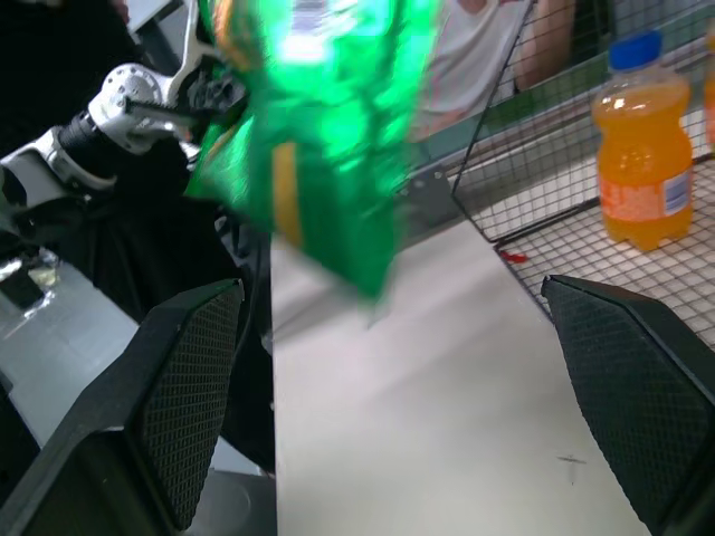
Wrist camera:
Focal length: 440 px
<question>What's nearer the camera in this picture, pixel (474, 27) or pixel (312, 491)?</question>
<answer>pixel (312, 491)</answer>
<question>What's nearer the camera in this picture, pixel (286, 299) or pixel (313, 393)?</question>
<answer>pixel (313, 393)</answer>
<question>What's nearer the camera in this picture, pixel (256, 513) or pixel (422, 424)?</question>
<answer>pixel (422, 424)</answer>
